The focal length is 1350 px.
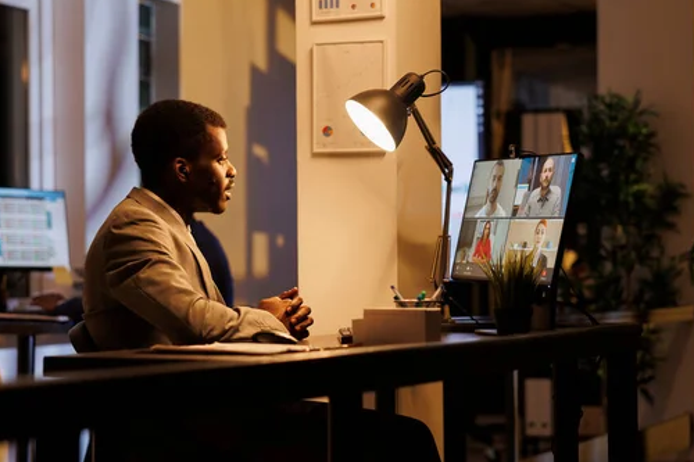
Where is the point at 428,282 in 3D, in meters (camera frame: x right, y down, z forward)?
(0.27, 0.17, 4.48)

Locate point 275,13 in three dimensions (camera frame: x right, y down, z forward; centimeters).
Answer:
(-45, -136, 843)

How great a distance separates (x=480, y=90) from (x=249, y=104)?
2.28 meters

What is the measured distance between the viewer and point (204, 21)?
7666mm

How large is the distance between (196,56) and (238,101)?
1.62ft

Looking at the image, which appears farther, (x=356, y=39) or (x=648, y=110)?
(x=648, y=110)

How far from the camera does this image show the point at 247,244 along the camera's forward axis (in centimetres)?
803

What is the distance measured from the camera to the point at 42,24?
6624 mm

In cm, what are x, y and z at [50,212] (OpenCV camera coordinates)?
(-129, -8, 591)

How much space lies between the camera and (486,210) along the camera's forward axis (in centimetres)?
365

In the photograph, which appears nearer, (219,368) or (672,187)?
(219,368)

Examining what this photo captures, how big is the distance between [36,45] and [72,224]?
89 centimetres

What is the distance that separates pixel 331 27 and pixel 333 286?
850 millimetres

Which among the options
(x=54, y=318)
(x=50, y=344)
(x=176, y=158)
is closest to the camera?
(x=176, y=158)

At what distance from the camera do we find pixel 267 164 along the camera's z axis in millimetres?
8301

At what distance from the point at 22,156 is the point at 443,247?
11.2 feet

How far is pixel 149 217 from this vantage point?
2.80 metres

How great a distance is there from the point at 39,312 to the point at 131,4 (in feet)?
6.99

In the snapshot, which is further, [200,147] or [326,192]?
[326,192]

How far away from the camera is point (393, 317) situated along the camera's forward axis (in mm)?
2781

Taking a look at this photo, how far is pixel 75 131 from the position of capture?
6.68 meters

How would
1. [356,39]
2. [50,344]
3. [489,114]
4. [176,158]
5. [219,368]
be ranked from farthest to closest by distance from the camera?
1. [489,114]
2. [50,344]
3. [356,39]
4. [176,158]
5. [219,368]

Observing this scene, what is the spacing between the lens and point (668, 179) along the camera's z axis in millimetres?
7260
